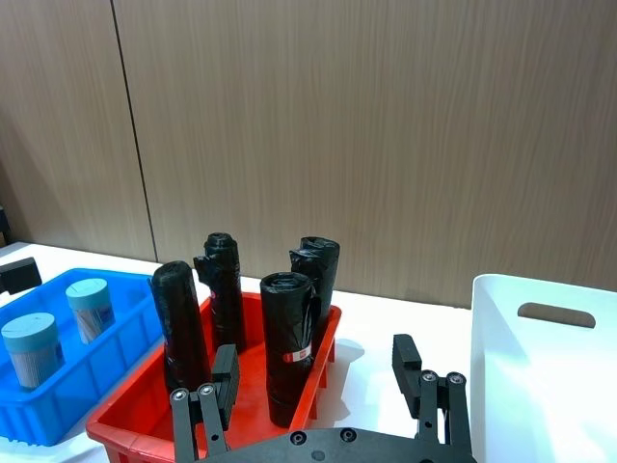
Prompt: Which one is less deep in the scene, the spot at pixel (198,117) or the cotton swabs located at (88,302)?
(a) the spot at pixel (198,117) (b) the cotton swabs located at (88,302)
Response: (b)

Prompt: The spot at pixel (450,89) is how far from the camera?
(a) 50.0 cm (b) 30.0 cm (c) 17.9 cm
Response: (a)

Prompt: What's the z-distance of the spot at pixel (28,198) from the camera?
(a) 24.6 cm (b) 54.4 cm (c) 81.0 cm (d) 36.6 cm
Response: (c)

Prompt: How far does the spot at pixel (593,193) lie from the point of view of this shot?
(a) 24.0 cm (b) 207.2 cm (c) 49.3 cm (d) 101.1 cm
Response: (c)

Prompt: How far apart, point to point, are the cotton swabs located at (88,302) and the spot at pixel (555,129)?
(a) 36.5 cm (b) 11.9 cm (c) 64.1 cm (d) 20.8 cm
Response: (c)

Prompt: Estimate the distance from the camera to the spot at pixel (566,228).
(a) 470.6 cm (b) 225.5 cm (c) 51.8 cm (d) 108.0 cm
Response: (c)

